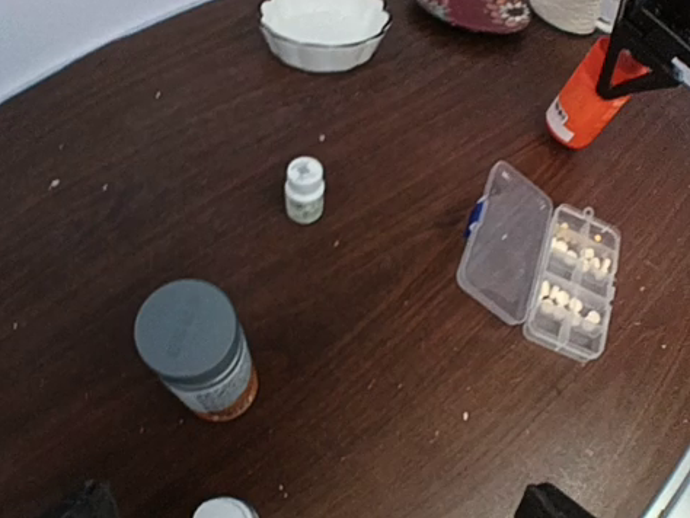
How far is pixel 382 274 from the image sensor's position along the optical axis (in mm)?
370

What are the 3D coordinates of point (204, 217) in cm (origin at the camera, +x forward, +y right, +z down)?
(38.5, -11.3, -3.4)

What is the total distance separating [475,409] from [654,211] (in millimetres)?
288

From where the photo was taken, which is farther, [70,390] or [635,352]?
[635,352]

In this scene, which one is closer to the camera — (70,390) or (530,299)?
(70,390)

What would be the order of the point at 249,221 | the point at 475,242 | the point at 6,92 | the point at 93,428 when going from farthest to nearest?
the point at 6,92 → the point at 249,221 → the point at 475,242 → the point at 93,428

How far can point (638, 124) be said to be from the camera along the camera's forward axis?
0.492 meters

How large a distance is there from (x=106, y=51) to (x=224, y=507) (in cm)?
50.8

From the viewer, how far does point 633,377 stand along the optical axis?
0.339m

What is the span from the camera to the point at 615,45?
30.8 centimetres

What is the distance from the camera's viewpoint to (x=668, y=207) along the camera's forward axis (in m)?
0.432

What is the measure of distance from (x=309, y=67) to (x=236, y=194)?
6.70 inches

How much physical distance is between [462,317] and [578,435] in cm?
12.6

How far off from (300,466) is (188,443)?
0.248ft

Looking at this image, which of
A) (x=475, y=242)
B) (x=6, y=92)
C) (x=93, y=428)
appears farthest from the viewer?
(x=6, y=92)

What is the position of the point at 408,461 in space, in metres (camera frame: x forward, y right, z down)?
(0.301, 0.043, 0.132)

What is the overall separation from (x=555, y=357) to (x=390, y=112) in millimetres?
269

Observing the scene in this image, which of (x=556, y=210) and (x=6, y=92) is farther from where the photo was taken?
(x=6, y=92)

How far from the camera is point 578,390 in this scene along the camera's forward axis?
332 mm

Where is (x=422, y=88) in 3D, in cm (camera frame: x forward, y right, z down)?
(48.2, 8.2, -17.6)

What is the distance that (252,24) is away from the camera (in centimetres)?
52.5

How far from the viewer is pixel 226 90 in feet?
1.518

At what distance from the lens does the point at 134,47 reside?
498 mm
